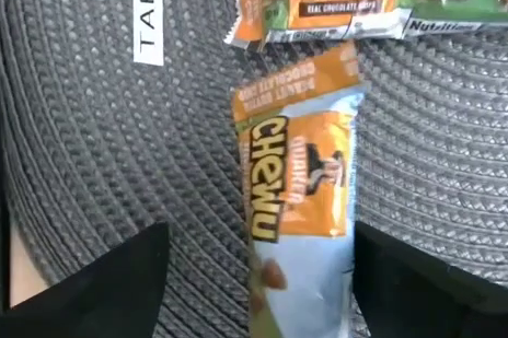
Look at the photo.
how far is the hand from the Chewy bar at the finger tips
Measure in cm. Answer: Measured at the fingertips, my distance to the Chewy bar is 2.6 centimeters.
